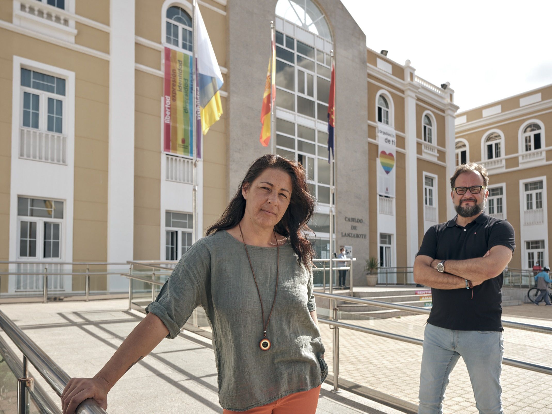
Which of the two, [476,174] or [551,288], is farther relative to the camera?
[551,288]

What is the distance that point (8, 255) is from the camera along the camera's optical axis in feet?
42.4

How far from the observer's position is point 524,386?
327cm

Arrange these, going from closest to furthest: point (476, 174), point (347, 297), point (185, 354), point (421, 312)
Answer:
point (476, 174) < point (421, 312) < point (347, 297) < point (185, 354)

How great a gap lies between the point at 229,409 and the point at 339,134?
70.3 feet

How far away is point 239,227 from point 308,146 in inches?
789

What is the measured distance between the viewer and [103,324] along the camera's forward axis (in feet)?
26.2

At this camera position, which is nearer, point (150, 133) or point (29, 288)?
point (29, 288)

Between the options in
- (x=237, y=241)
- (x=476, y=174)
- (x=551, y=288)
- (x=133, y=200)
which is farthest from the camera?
(x=551, y=288)

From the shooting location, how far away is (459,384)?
3.68m

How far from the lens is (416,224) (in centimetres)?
2583

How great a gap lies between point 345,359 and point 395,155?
71.9 ft

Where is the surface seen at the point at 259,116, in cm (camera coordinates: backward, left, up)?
(-1882, 64, 363)

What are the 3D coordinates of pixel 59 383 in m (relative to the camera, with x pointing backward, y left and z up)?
(-1.41, 0.65, -0.53)

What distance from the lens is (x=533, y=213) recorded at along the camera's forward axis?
95.6 ft

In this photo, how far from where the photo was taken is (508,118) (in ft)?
102

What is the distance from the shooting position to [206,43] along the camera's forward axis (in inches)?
428

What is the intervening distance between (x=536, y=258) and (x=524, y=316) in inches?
649

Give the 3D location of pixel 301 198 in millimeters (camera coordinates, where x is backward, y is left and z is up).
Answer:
(-2087, -116, 37)

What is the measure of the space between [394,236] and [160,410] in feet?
72.3

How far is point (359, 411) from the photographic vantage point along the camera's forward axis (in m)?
4.16

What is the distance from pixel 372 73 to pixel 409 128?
391 cm

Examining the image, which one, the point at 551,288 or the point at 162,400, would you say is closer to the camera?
the point at 162,400
